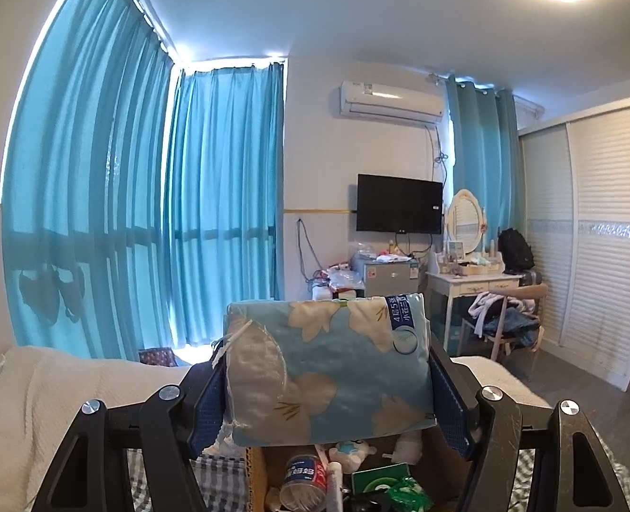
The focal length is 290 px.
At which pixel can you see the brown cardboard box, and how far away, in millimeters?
(256,494), 245 millimeters

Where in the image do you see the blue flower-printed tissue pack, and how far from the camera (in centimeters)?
[329, 368], 8.8 centimeters

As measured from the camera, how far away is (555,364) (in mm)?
1673

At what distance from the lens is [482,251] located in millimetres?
2216

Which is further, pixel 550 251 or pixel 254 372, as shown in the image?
pixel 550 251

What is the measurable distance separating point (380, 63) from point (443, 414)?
2651 millimetres

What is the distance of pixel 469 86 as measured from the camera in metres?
2.094

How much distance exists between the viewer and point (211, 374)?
3.36 inches

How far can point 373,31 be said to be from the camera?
1.575 meters

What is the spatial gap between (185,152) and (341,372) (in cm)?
237.4

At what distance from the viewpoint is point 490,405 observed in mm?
65

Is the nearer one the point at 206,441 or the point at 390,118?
the point at 206,441

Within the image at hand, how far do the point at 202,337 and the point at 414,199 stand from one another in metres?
2.038

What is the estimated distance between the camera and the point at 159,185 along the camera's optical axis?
6.243ft

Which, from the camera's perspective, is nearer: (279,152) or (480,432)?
(480,432)

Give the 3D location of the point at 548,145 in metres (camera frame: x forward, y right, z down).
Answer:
(1.810, 2.011, -0.980)

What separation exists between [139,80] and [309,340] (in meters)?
1.976

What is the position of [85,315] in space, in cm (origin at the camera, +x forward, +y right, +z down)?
(94.0, -97.9, 24.3)

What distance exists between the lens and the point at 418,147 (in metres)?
2.174
